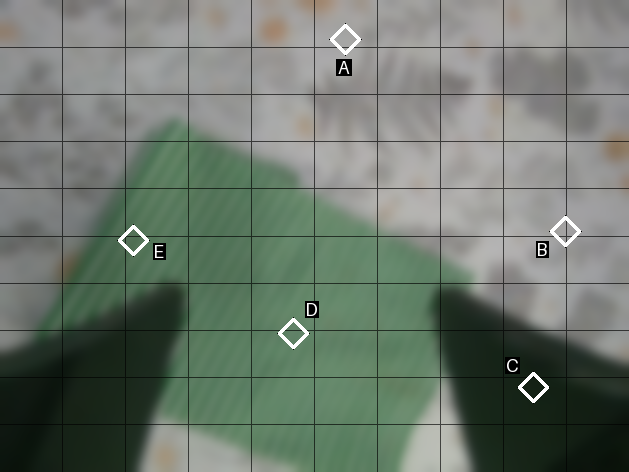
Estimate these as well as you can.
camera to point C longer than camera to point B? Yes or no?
no

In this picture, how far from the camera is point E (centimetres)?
29.2

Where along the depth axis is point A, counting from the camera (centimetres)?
36.0

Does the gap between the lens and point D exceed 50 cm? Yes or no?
no

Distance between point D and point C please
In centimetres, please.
24.7

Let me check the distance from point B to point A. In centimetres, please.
26.9

